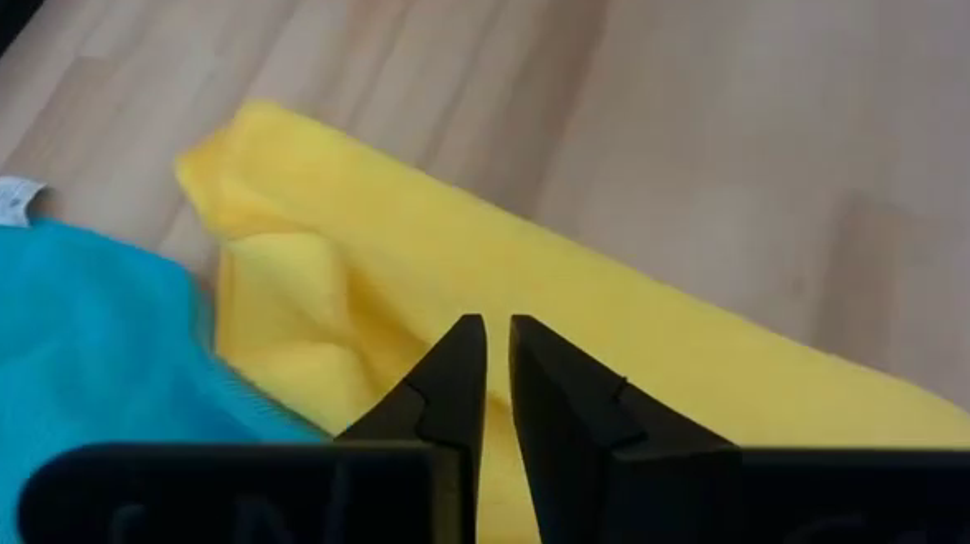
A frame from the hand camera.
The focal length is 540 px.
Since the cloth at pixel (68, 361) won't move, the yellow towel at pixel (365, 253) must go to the left in the image to meet it.
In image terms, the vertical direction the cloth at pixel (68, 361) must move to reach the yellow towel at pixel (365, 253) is up.
